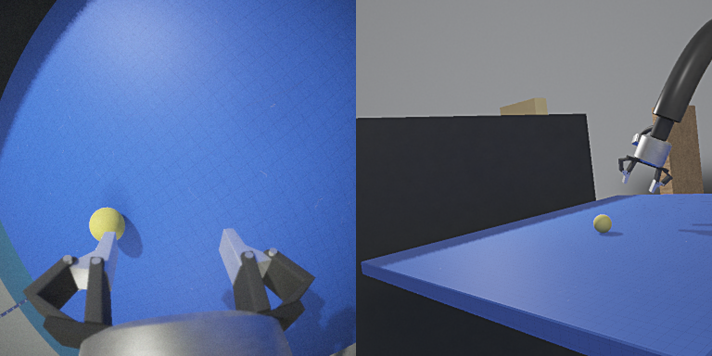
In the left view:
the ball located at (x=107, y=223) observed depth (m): 0.200
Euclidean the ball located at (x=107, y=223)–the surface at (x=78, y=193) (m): 0.088
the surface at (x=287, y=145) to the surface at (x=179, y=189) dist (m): 0.116
